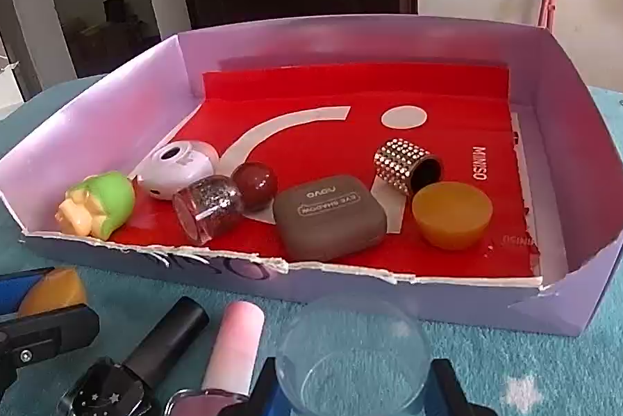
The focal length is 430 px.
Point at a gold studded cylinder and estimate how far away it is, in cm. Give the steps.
Pixel: (403, 163)
Edges: (395, 186), (419, 147)
Size in the image = √((419 - 395)² + (186 - 147)²) = 46 px
True size ≈ 2.4 cm
Depth = focal length · true size / size in the image = 430 · 2.4 / 46 = 22.4 cm
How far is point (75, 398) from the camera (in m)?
0.131
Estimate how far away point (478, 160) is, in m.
0.242
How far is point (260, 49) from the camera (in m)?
0.311
